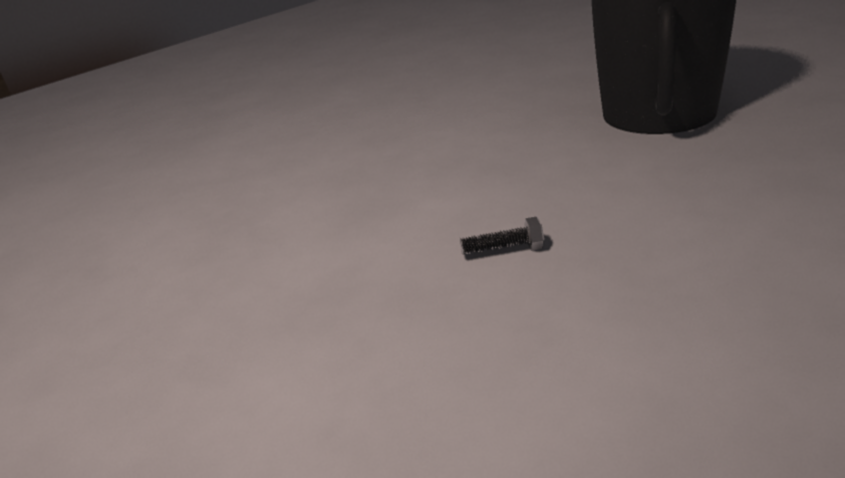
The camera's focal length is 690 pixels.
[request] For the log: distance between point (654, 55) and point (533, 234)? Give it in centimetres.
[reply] Approx. 17.0 centimeters.
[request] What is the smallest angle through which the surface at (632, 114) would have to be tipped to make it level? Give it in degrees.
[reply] Approx. 84 deg.
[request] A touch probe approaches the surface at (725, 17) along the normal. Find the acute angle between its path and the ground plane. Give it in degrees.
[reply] Approx. 4 deg.
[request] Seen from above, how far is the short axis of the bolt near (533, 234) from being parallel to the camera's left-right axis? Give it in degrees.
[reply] Approx. 89 deg.
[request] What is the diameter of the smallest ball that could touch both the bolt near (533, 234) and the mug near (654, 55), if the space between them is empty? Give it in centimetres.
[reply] Approx. 13.2 centimeters.
